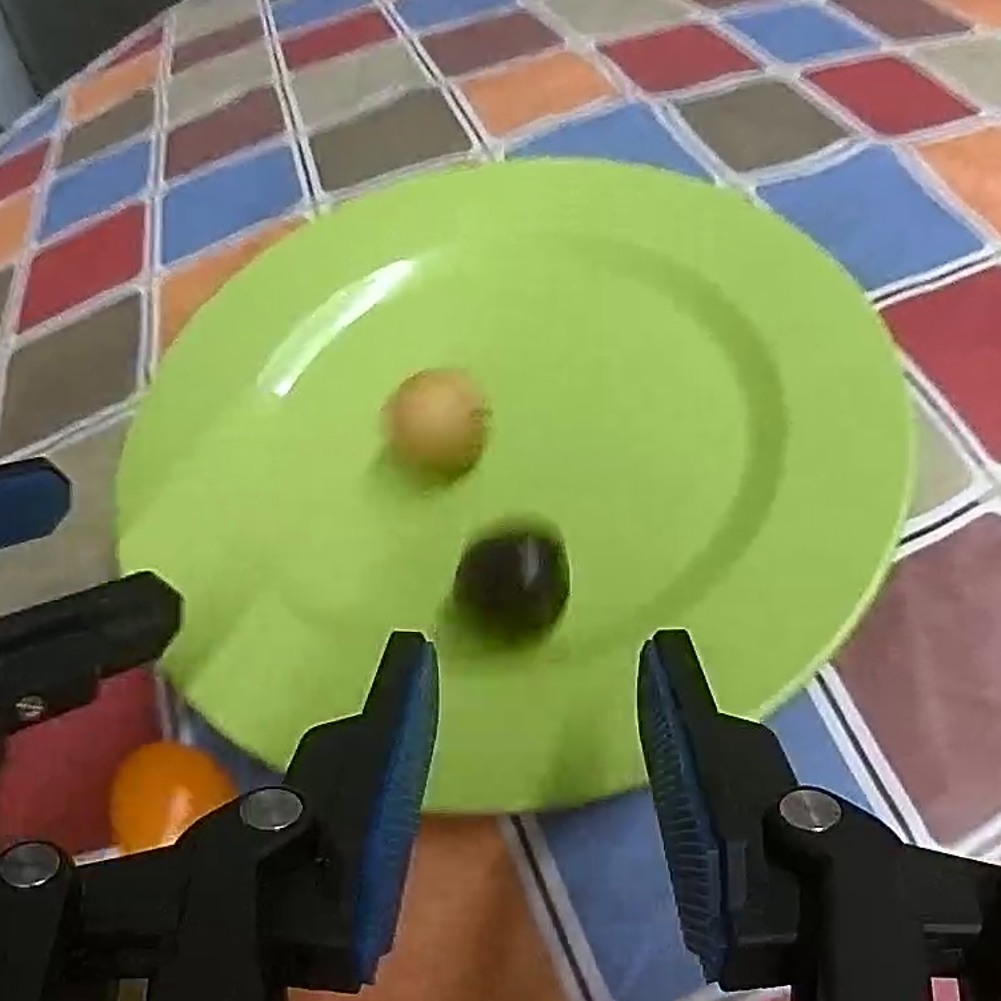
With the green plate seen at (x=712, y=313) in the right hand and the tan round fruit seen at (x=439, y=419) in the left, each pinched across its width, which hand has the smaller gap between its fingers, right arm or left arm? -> Left arm
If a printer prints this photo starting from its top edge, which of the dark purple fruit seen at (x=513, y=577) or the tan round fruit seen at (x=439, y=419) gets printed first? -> The tan round fruit
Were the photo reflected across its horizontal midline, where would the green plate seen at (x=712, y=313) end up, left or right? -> Right
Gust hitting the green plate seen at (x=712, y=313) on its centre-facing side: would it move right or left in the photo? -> Right
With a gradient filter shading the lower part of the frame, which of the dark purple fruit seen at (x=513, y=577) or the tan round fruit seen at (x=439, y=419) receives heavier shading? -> The dark purple fruit
